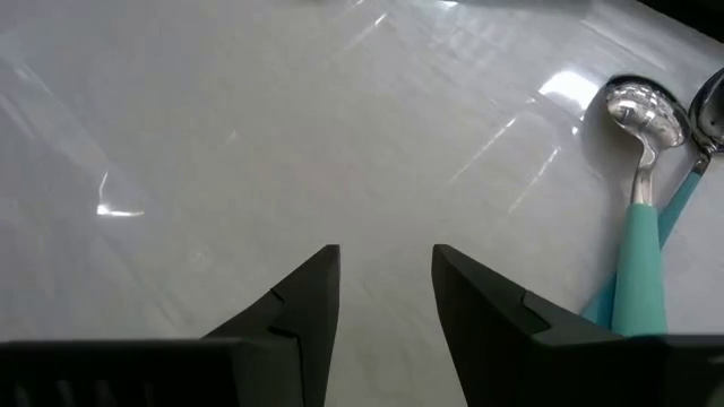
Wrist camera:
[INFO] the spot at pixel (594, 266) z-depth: 15.7 centimeters
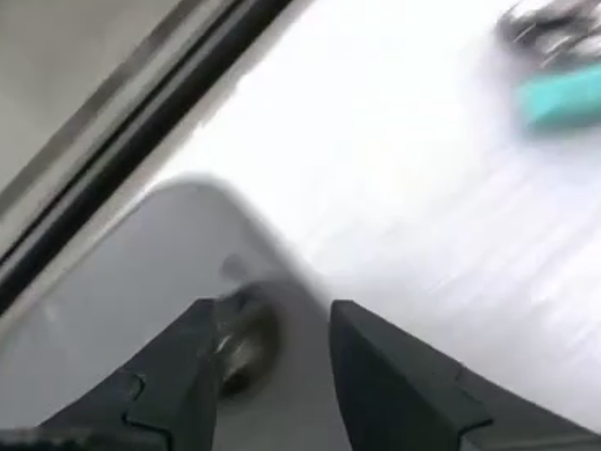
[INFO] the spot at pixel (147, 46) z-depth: 155.5 centimeters
